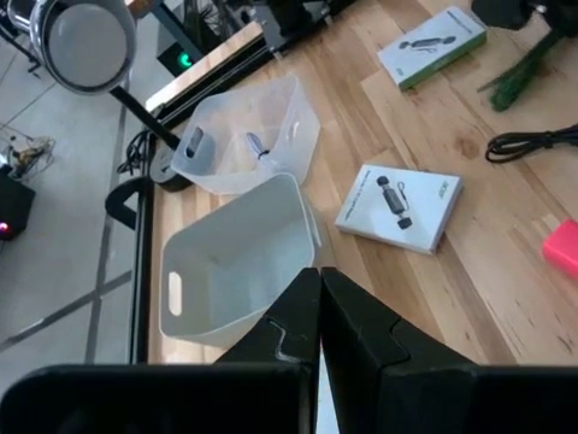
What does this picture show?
A robot gripper's view of a wooden table with two open plastic bins, a couple of small white boxes and some other small items.
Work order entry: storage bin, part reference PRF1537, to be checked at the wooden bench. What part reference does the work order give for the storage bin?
PRF1537
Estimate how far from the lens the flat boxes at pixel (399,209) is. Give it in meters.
0.409 meters
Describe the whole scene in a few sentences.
A wooden worktop holds two open plastic bins, one grey and one translucent, next to two small white product boxes. A black cable, something dark green and bristly, and a bright pinkish-red object lie toward the right, and a lamp-like round fixture is at the upper left. Black gripper fingers reach in from the bottom, and a grey tiled floor shows beyond the edge of the table.
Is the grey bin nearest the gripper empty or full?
Empty
